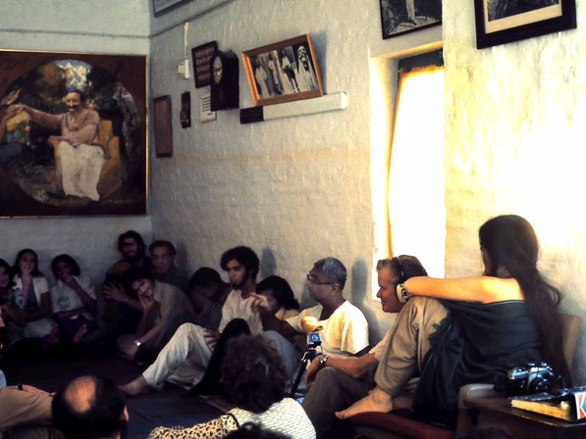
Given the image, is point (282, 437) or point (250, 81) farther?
point (250, 81)

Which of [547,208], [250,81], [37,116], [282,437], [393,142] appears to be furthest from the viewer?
[37,116]

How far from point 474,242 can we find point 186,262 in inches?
193

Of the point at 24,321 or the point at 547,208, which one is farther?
the point at 24,321

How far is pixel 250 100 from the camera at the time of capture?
775 centimetres

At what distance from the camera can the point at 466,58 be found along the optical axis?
4.77m

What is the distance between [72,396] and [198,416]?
3.21 meters

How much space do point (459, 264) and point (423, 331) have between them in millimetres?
561

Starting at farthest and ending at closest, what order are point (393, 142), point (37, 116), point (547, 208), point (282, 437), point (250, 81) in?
point (37, 116) > point (250, 81) > point (393, 142) > point (547, 208) > point (282, 437)

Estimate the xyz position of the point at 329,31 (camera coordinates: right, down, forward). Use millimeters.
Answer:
(269, -1391, 6606)

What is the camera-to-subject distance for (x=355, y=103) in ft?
20.8

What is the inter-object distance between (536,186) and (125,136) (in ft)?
21.3

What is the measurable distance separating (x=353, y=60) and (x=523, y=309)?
267cm

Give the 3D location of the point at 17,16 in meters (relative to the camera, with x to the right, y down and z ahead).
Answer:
(-3.00, -2.21, 9.65)

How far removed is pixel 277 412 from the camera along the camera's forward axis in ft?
11.5

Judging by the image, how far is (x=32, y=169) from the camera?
977 cm

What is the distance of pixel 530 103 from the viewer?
174 inches

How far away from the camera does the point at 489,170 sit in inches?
184

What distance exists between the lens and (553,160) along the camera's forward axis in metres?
4.32

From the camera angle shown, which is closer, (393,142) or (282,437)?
(282,437)

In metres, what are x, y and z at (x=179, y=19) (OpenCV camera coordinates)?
(-1.18, -2.07, 9.20)

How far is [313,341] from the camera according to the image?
17.8 feet

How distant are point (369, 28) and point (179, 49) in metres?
3.54
